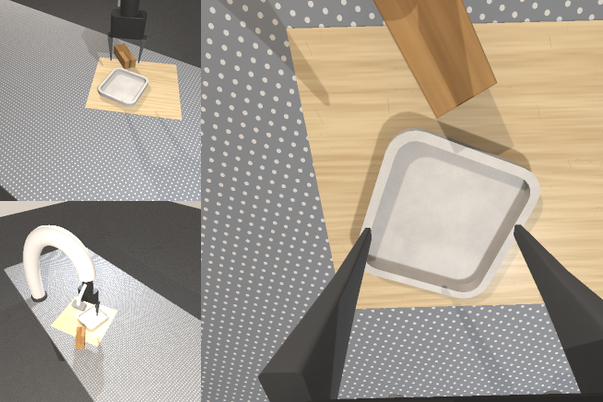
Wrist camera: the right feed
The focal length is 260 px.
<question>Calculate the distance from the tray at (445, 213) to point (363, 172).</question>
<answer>About 74 mm</answer>
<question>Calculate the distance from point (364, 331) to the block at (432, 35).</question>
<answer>About 277 mm</answer>
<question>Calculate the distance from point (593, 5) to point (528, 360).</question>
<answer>About 337 mm</answer>
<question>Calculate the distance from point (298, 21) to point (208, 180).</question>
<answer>About 140 mm</answer>
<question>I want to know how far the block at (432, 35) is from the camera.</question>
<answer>About 138 mm</answer>
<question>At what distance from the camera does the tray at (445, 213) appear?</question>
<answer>About 216 mm</answer>
